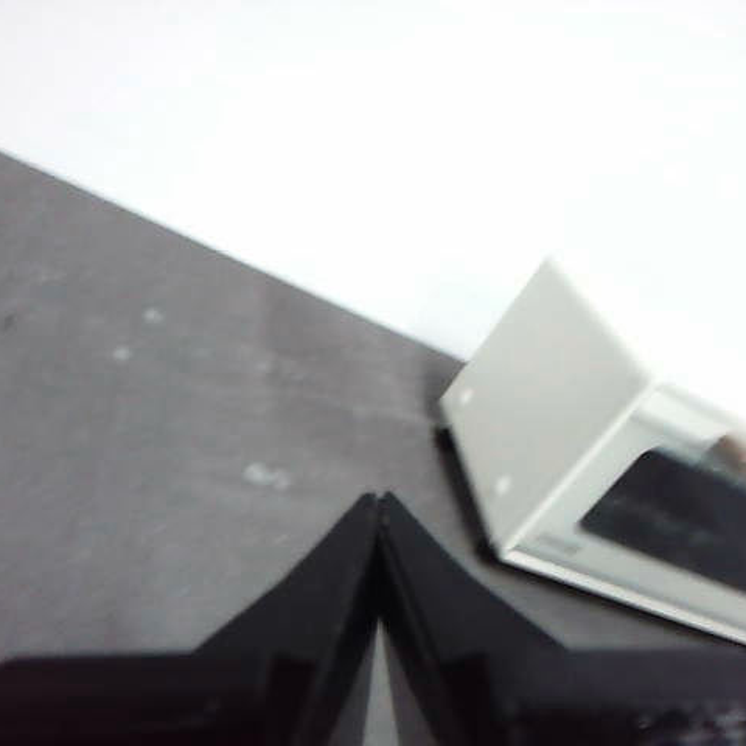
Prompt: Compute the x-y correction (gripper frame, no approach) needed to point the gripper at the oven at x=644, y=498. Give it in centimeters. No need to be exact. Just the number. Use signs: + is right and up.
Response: (19, -19)

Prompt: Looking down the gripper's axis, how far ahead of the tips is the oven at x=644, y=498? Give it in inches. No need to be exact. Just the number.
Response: 14

